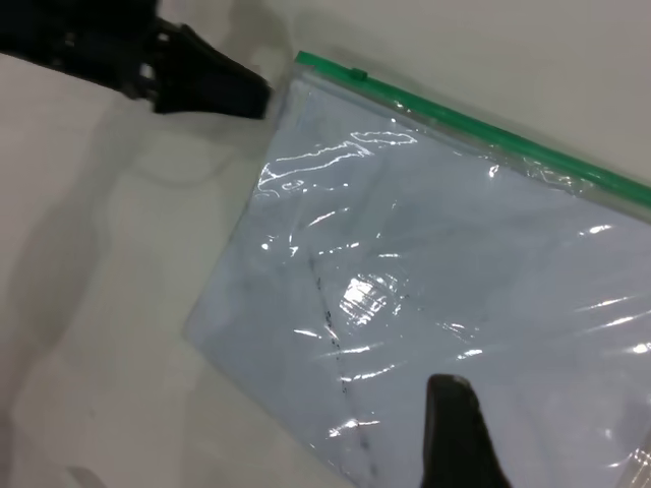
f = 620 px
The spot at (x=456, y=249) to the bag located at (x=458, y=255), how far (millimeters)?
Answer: 4 millimeters.
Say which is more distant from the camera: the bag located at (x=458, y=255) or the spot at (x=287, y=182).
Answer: The spot at (x=287, y=182).
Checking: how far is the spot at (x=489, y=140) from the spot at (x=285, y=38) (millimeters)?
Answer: 200 millimeters.
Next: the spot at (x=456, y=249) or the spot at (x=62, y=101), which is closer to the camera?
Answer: The spot at (x=456, y=249).
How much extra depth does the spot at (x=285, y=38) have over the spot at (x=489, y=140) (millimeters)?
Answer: 111 millimeters.
